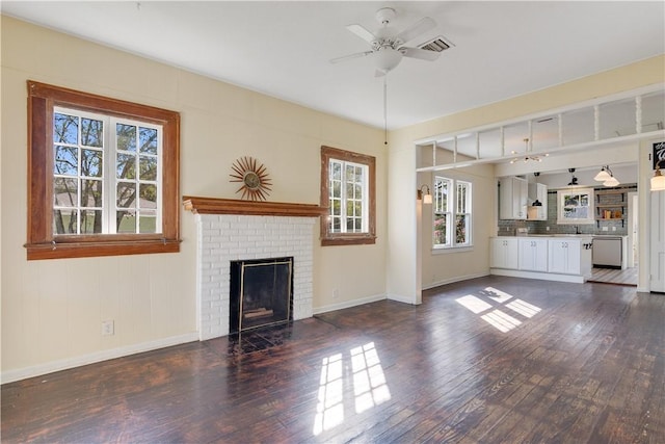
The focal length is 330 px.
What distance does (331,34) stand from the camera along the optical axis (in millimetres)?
2973

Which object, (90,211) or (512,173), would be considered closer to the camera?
(90,211)

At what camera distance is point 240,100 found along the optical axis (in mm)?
4141

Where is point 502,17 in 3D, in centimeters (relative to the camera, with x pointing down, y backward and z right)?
(-168, -271, 140)

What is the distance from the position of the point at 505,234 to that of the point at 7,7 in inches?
391

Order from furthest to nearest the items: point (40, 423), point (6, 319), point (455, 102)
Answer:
point (455, 102) > point (6, 319) > point (40, 423)

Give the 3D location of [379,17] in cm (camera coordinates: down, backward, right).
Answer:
(-164, -263, 38)

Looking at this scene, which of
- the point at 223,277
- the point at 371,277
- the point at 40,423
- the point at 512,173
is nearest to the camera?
the point at 40,423

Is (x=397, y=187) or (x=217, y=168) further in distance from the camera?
(x=397, y=187)

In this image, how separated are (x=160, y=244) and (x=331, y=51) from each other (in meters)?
2.67

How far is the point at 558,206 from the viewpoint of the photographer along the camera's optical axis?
1043 centimetres

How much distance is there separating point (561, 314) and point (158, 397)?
17.1ft

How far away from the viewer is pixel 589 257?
7.61 meters

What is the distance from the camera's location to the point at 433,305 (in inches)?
214

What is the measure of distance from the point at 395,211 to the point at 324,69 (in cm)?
290

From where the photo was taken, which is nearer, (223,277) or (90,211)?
(90,211)

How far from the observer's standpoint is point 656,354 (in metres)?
3.32

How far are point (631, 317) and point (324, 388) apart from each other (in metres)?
4.64

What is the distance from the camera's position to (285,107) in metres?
4.59

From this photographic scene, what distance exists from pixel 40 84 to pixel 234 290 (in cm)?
268

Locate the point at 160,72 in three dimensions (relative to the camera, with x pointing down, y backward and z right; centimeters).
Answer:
(-161, -353, -185)

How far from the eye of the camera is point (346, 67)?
3.58m

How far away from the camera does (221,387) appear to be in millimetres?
2678
